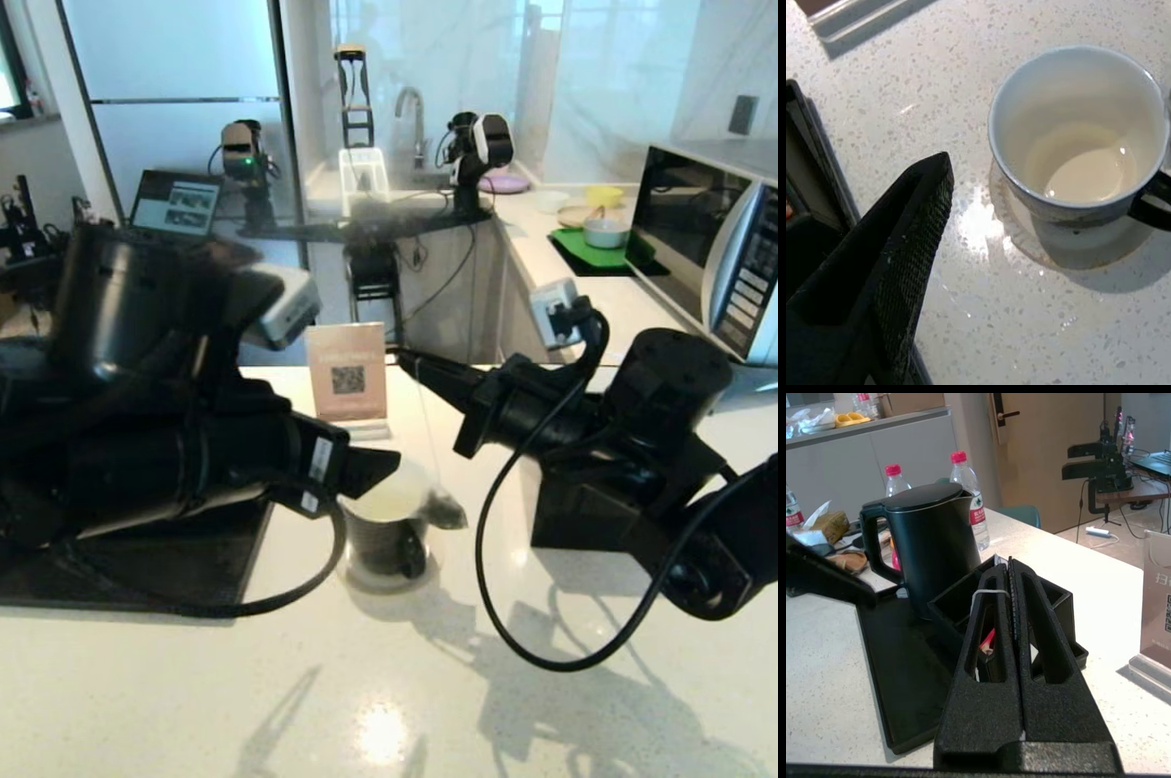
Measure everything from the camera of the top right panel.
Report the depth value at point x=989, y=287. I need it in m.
Point x=989, y=287 sits about 0.329 meters away.
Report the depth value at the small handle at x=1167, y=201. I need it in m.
The small handle at x=1167, y=201 sits about 0.249 meters away.
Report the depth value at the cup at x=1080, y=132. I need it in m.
The cup at x=1080, y=132 sits about 0.316 meters away.
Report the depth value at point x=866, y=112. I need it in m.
Point x=866, y=112 sits about 0.384 meters away.
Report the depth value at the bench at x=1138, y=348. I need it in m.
The bench at x=1138, y=348 sits about 0.300 meters away.
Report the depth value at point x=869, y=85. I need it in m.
Point x=869, y=85 sits about 0.391 meters away.
